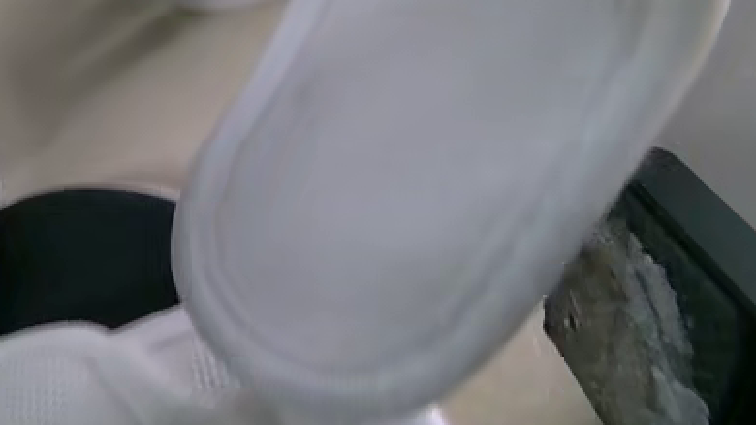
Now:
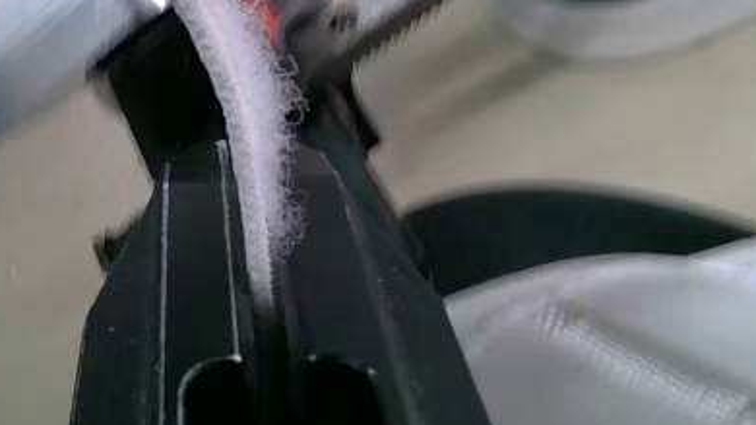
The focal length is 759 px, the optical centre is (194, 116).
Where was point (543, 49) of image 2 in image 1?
[175, 2]
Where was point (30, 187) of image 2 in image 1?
out of view
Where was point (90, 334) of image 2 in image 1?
on the gripper
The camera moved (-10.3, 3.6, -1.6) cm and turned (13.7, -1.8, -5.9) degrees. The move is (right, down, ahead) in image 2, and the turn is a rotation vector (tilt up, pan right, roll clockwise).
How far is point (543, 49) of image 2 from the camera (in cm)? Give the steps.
Match in image 1: (175, 2)
Lens distortion: small
With the camera's turn undone = (175, 2) rotated by (-13.7, 1.8, 5.9) degrees = (201, 184)
Shift in x = 201 − 543 = -342 px
Pixels from centre = 201 − 194 = 7 px
Depth = (focal length × move right − pixels from centre × move ahead) / shift = (759 × (-10.3) − 7 × (-1.6)) / (-342) = (-7817.7 − (-11.2)) / (-342) = -7806.5 / (-342) = 22.8 cm
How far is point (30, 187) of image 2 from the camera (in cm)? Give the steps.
Match in image 1: out of view, so can't triangulate
Depth ≈ 27.8 cm
